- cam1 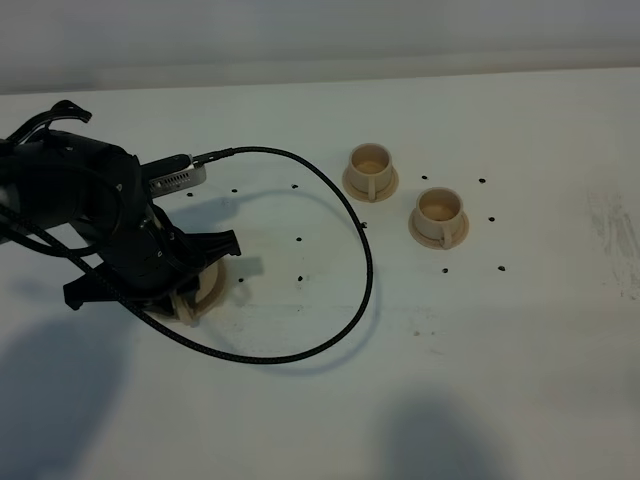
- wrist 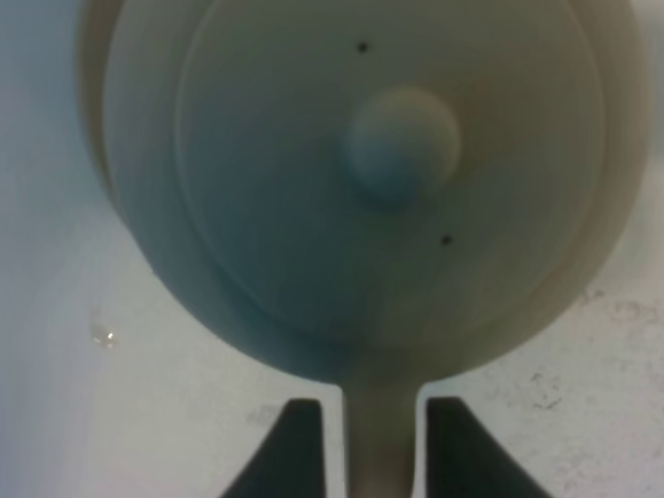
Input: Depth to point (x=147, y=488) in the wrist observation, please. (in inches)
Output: Approximately 7.4 inches.
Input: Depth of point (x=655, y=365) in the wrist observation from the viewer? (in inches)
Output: Approximately 7.3 inches.
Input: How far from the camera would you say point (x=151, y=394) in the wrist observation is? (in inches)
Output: Approximately 7.1 inches.
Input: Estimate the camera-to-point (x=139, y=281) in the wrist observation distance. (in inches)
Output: Approximately 6.7 inches.
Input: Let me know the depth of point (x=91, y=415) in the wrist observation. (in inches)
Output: Approximately 7.1 inches.
